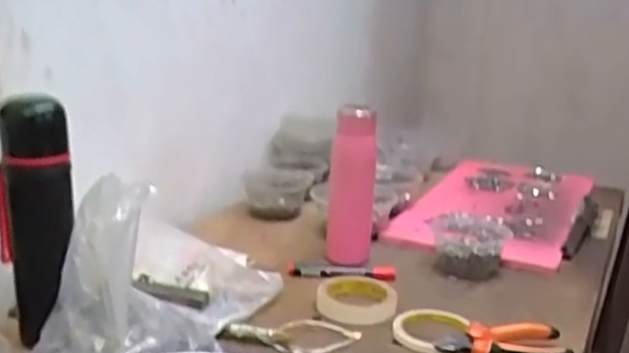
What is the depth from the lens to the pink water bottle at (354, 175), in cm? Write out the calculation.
Opposite edges: (357, 104), (346, 265)
True size parallel to the image plane ≈ 22.6 cm
Size in pixels = sqrt((357 - 346)^2 + (265 - 104)^2) = 161 px
Focal length ≈ 730 px
Depth = focal length * true size / size in pixels = 730 * 22.6 / 161 = 102.5 cm
